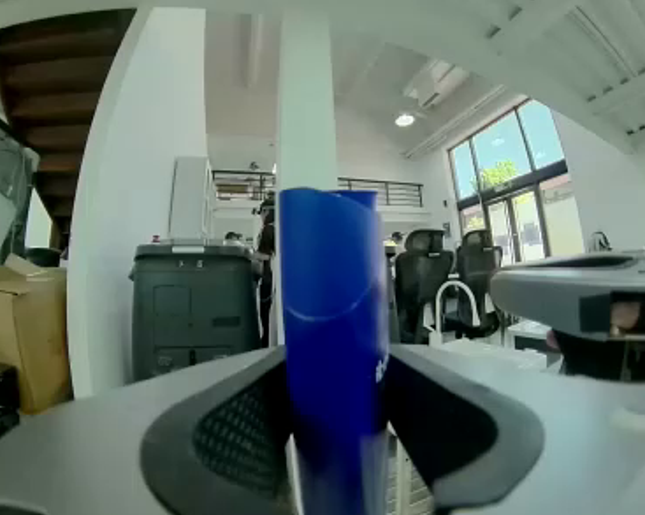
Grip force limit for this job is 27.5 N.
Operator: Report the depth value at pixel (326, 4). I need it in cm. A rough figure will do.
Robot: 100 centimeters
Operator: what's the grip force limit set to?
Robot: The grip force limit is 27.5 N.
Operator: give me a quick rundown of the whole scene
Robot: A gripper with dark, open-framed fingers is at a blue object in a bright, white-walled room with a high ceiling. Behind it are a dark grey bin-like box, black office chairs and tall windows, with a railed upper level at the back. On the left there's a cardboard box beneath dark wooden stairs.
Operator: I need to know: is the blue container at pixel (334, 366) over 5 centimeters from the camera? Return a boolean.
Robot: true
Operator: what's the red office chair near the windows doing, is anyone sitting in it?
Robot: No red chair there; the office chairs are black and look empty.
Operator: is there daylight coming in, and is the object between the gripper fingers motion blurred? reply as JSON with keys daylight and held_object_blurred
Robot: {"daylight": true, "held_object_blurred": true}
